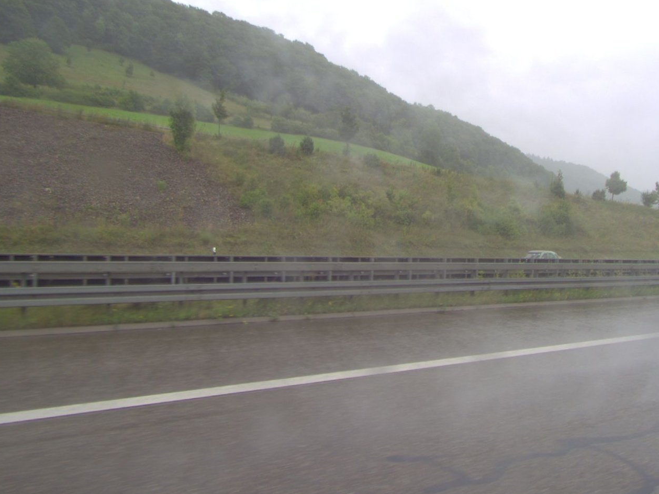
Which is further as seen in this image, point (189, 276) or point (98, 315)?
point (189, 276)

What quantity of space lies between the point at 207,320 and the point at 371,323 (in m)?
4.07

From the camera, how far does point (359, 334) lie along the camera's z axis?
12.2 m

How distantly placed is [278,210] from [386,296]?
89.1 ft

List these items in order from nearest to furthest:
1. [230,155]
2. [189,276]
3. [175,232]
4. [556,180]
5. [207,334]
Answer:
[207,334] < [189,276] < [175,232] < [230,155] < [556,180]

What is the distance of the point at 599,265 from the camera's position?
56.5ft

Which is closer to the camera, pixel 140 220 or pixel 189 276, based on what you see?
pixel 189 276

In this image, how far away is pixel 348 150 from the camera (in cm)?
5920

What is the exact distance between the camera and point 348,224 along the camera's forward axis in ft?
133

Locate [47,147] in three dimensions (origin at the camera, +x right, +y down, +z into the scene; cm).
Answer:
(-2129, -720, 3990)

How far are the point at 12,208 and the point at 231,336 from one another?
26.6 m

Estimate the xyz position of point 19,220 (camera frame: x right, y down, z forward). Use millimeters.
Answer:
(-17372, -1456, 29605)

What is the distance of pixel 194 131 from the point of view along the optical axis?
52.0 m

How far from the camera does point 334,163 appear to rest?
5384cm

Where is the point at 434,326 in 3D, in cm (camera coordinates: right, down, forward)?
(270, 197, 1311)

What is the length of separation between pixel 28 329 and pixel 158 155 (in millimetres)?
37674

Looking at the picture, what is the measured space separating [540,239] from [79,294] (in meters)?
48.5

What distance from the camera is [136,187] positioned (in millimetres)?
37871

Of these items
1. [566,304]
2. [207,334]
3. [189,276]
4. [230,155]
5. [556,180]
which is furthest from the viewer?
[556,180]

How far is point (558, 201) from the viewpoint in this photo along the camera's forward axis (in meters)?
60.1

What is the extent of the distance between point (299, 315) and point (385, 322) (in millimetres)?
2310

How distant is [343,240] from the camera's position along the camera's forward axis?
127ft

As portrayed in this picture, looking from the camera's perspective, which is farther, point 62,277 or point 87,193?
point 87,193
